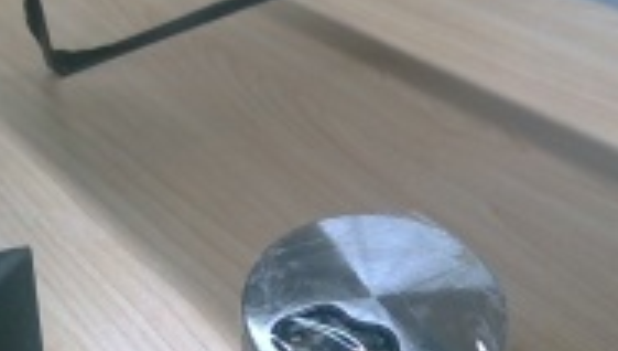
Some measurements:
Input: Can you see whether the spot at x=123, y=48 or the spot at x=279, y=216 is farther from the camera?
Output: The spot at x=123, y=48.
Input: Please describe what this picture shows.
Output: The picture shows a shiny, round object at the bottom of the view on a wood-grained surface, with a thin dark strip at the top left and part of a dark object at the left edge.
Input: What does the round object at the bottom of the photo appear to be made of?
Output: It appears to be made of polished metal.
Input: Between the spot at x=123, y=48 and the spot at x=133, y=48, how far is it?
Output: 0.007m.
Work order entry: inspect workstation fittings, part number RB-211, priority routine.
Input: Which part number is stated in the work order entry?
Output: RB-211
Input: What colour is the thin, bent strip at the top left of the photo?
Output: Black
